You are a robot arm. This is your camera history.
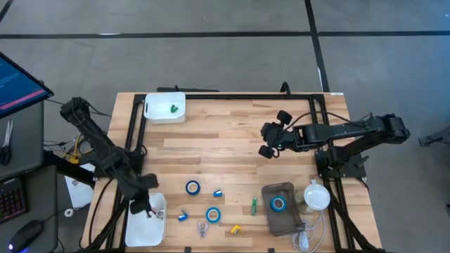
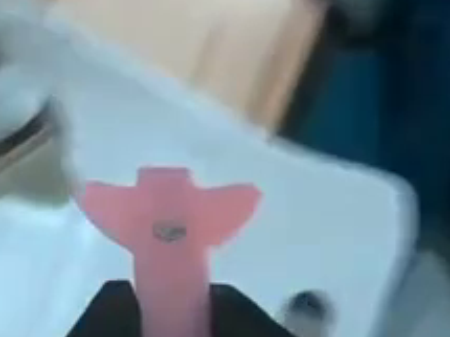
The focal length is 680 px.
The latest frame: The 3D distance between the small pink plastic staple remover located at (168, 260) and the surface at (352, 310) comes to 5 inches.
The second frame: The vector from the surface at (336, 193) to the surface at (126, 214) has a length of 4 inches.
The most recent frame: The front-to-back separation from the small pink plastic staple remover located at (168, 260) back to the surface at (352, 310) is 5 inches.
